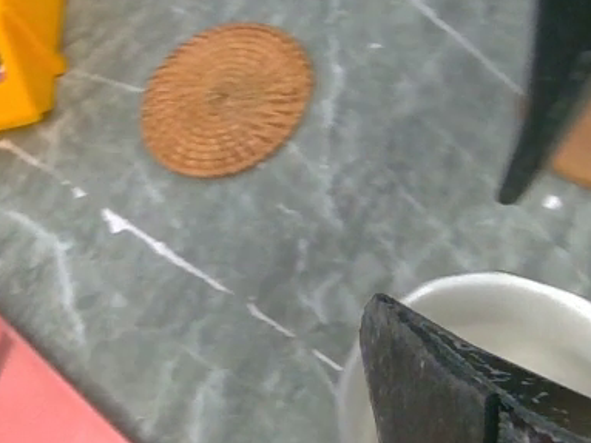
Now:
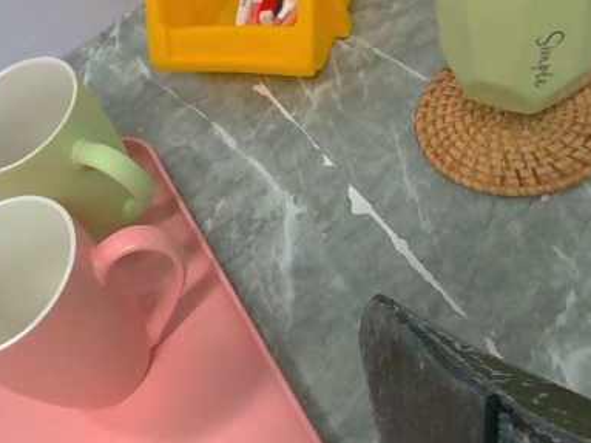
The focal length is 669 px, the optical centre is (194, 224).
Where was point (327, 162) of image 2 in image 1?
[80, 194]
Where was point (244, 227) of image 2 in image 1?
[24, 279]
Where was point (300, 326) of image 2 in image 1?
[96, 352]
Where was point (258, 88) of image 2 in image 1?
[1, 144]
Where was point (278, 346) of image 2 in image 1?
[83, 377]
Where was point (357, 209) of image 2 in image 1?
[115, 227]
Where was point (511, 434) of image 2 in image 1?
on the gripper
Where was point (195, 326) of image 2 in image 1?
[5, 388]
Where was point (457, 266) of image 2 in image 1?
[209, 249]
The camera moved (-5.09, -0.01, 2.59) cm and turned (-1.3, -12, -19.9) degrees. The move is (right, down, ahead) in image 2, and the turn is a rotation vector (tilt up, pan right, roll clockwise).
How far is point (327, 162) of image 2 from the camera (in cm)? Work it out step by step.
In image 1: (80, 194)
Lens distortion: small
With the camera's turn undone = (80, 194) rotated by (1.3, 12, 19.9) degrees = (238, 167)
Shift in x = 238 − 327 = -89 px
Pixels from centre = 238 − 194 = 44 px
Depth = (focal length × move right − pixels from centre × move ahead) / shift = (669 × (-5.09) − 44 × 2.59) / (-89) = (-3405.21 − 113.96) / (-89) = -3519.17 / (-89) = 39.5 cm
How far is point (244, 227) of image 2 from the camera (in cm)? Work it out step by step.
In image 1: (24, 279)
Lens distortion: small
With the camera's turn undone = (24, 279) rotated by (1.3, 12, 19.9) degrees = (159, 227)
Shift in x = 159 − 244 = -85 px
Pixels from centre = 159 − 194 = -35 px
Depth = (focal length × move right − pixels from centre × move ahead) / shift = (669 × (-5.09) − (-35) × 2.59) / (-85) = (-3405.21 − (-90.65)) / (-85) = -3314.56 / (-85) = 39.0 cm
